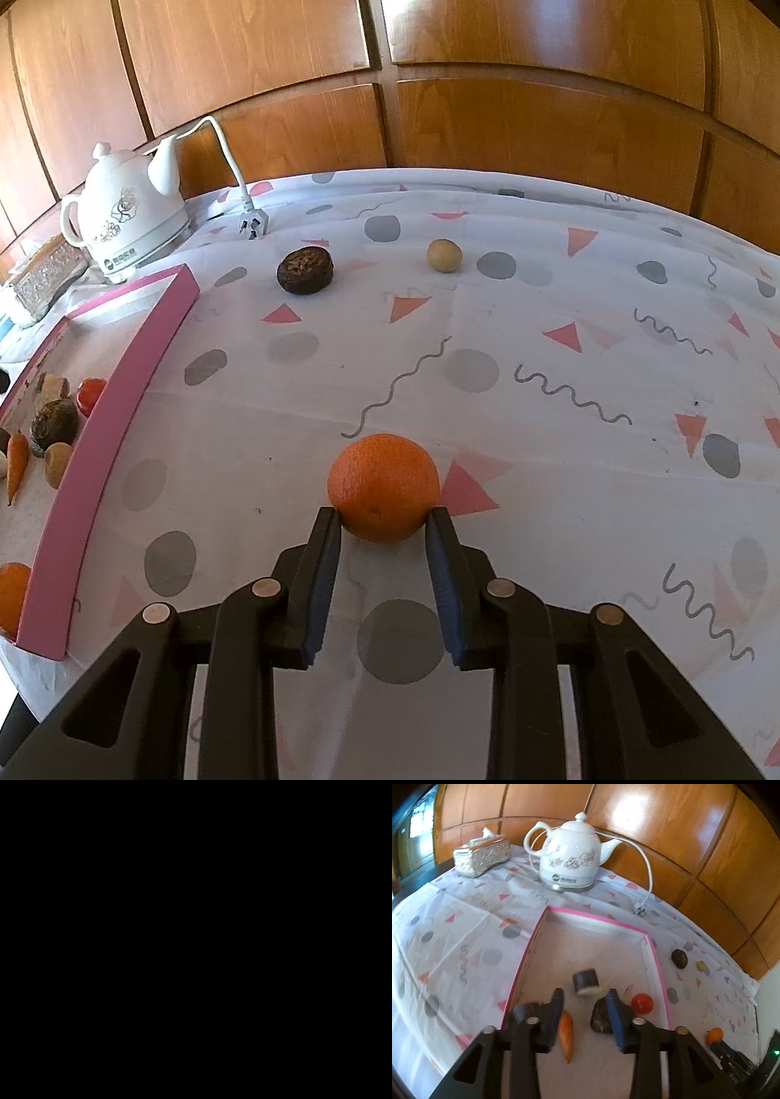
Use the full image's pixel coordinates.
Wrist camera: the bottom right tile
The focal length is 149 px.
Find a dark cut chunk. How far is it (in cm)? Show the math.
Position in the image: (587, 980)
Edge pixels: (581, 970), (590, 995)
Size in pixels = sqrt((590 - 581)^2 + (995 - 970)^2) = 27 px
Real size ≈ 3.0 cm
Distance from the camera = focal length * real size / size in pixels = 149 * 3.0 / 27 = 16.6 cm
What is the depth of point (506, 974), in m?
0.17
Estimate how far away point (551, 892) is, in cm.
29.8
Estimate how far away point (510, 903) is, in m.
0.26
